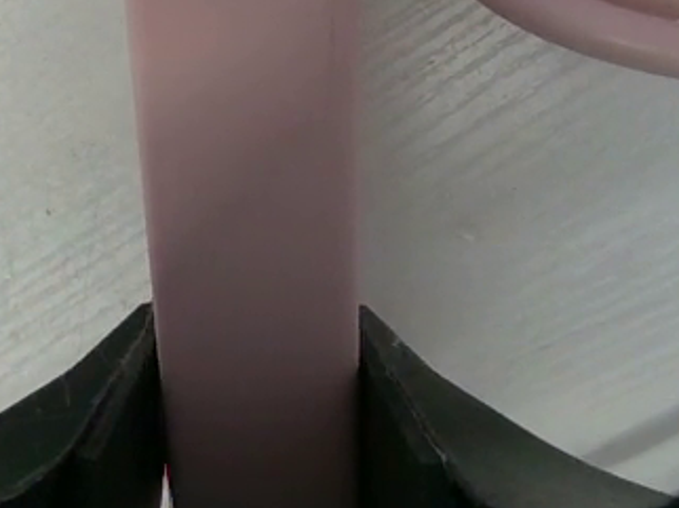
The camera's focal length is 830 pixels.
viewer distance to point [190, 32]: 100mm
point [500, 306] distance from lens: 177mm
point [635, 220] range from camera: 169mm
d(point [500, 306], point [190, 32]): 100mm
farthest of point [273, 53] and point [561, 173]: point [561, 173]
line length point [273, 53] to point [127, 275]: 81mm
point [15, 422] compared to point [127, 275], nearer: point [15, 422]
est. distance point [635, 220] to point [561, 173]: 19mm
